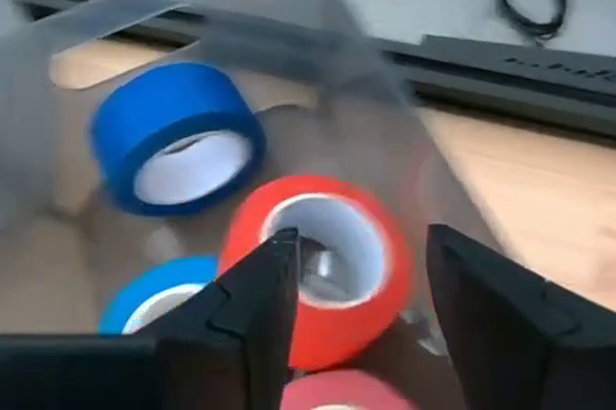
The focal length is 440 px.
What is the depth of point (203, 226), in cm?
19.3
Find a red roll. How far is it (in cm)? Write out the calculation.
Location: (338, 262)
Edge pixels: (261, 187), (377, 337)
Apparent size = √((377 − 261)² + (337 − 187)²) = 190 px
Actual size ≈ 6.0 cm
Depth = focal length × actual size / apparent size = 440 × 6.0 / 190 = 13.9 cm
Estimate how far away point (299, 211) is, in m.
0.148
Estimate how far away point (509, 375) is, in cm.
6.9
